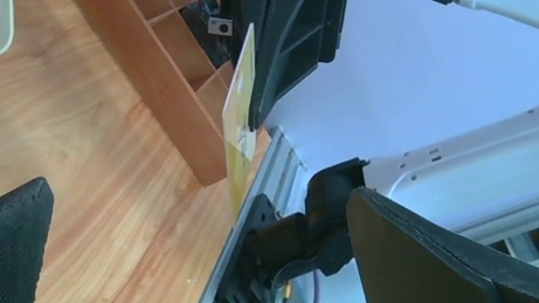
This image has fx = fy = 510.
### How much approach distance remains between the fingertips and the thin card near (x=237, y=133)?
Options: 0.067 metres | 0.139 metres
0.067 metres

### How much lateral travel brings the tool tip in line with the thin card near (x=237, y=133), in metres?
right 0.015 metres

